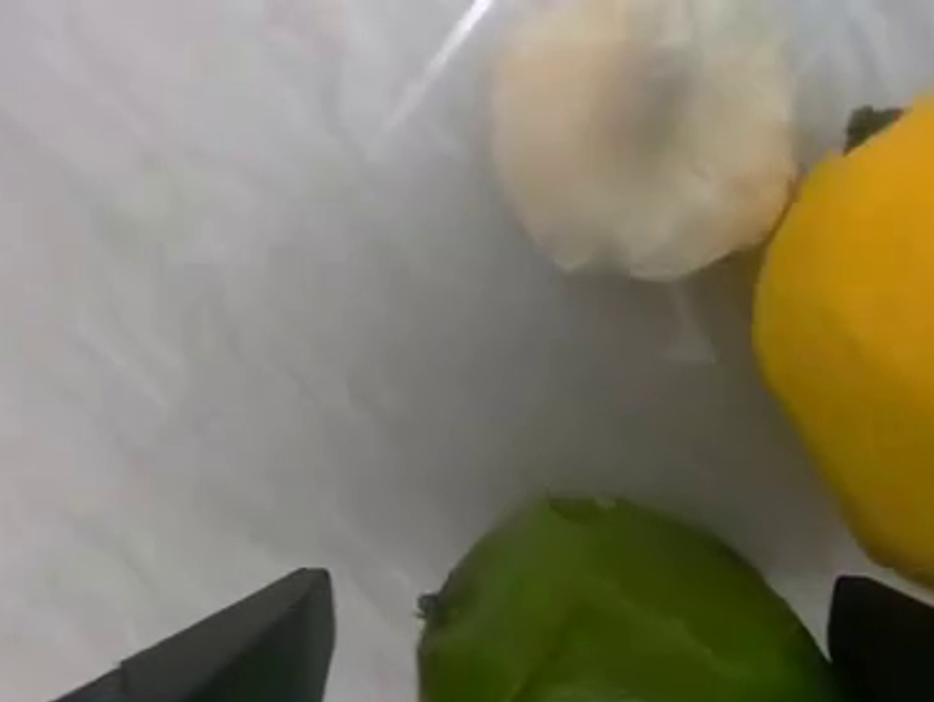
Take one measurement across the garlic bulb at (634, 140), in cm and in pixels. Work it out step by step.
Real span ≈ 3.2 cm
Edge pixels: (494, 140), (790, 140)
Span in pixels = 790 - 494 = 296 px
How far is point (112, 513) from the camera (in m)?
0.117
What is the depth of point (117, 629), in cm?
12.3
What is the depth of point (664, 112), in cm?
8.0
